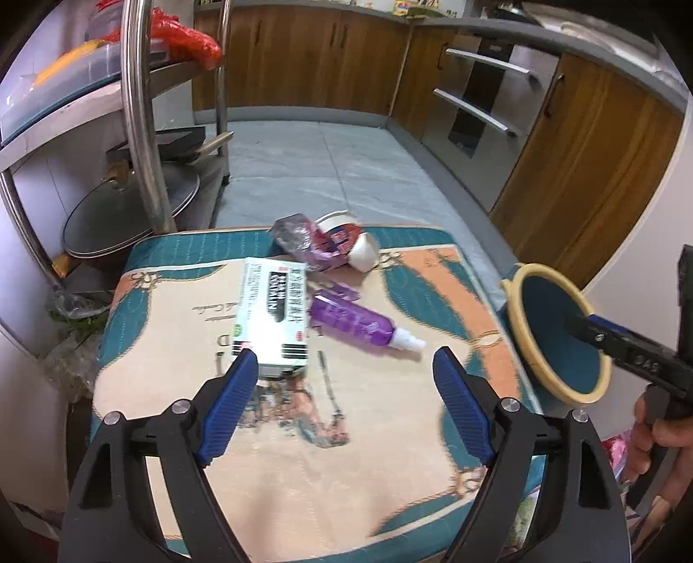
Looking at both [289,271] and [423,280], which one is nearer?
[289,271]

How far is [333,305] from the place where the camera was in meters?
0.267

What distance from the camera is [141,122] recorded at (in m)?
0.196

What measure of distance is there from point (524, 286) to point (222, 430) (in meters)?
0.467

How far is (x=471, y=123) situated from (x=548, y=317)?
2.449ft

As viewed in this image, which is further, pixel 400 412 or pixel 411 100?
pixel 411 100

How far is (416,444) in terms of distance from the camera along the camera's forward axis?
21.1cm

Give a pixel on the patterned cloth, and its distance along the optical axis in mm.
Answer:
(303, 454), 193 mm

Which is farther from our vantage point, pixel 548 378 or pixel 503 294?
pixel 503 294

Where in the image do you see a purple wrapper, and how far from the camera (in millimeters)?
(303, 242), 300 millimeters

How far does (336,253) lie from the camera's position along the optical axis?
296 millimetres

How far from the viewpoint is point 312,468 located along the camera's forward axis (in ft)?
0.610

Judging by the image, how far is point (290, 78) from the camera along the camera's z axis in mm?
1140

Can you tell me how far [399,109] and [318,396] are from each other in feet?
5.209

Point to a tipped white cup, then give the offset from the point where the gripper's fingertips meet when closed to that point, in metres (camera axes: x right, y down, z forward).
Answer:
(356, 252), offset (0.015, -0.071, 0.171)

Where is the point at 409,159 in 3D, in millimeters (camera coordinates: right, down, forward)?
(340, -640, 1225)

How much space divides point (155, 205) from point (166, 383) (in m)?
0.233

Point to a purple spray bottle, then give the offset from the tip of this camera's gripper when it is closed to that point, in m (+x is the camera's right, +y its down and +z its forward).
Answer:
(360,324), offset (0.017, 0.005, 0.131)

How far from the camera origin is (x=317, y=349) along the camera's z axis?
0.265 m

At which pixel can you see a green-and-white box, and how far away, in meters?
(273, 316), 0.256 meters

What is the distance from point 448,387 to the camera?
3.58 inches

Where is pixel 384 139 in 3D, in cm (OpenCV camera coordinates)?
(24.0, -84.2, 136.9)
